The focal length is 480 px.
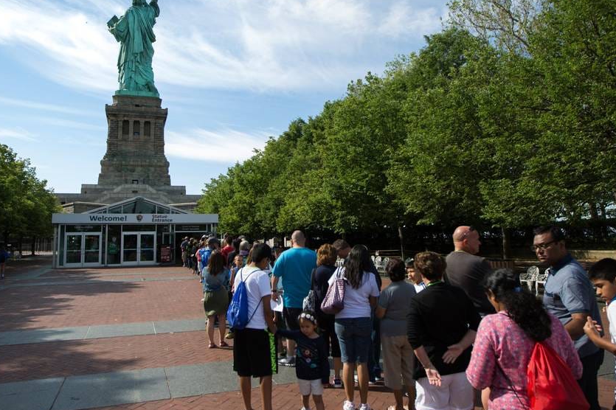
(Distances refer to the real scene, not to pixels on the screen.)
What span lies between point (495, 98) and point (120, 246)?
23.5 m

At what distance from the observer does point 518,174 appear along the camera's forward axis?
55.7 ft

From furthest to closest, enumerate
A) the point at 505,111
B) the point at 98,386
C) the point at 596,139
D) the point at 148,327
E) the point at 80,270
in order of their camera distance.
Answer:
the point at 80,270 > the point at 505,111 > the point at 596,139 > the point at 148,327 > the point at 98,386

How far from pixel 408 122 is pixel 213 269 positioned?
1778cm

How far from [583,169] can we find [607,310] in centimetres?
1079

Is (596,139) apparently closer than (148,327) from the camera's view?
No

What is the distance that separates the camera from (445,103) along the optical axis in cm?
1944

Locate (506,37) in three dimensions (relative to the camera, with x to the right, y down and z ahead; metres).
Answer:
(9.60, -8.17, 23.09)

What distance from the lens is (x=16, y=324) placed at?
413 inches

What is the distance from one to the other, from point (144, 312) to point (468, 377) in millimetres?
10370

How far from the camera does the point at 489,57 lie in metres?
20.1

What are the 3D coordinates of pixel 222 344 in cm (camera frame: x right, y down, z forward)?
(-152, 244, 855)

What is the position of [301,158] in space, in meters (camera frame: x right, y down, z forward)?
(-0.56, -3.77, 37.75)

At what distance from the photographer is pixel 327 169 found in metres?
27.7

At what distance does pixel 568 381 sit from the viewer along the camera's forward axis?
8.64ft

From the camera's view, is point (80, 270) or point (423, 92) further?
point (80, 270)

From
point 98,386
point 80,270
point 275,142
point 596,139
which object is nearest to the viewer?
point 98,386

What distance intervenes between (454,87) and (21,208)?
3641 cm

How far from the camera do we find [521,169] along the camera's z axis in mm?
16677

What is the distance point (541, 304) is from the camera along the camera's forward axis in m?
2.85

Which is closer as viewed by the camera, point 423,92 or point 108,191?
point 423,92

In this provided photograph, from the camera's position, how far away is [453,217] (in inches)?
878

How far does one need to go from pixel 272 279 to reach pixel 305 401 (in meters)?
1.83
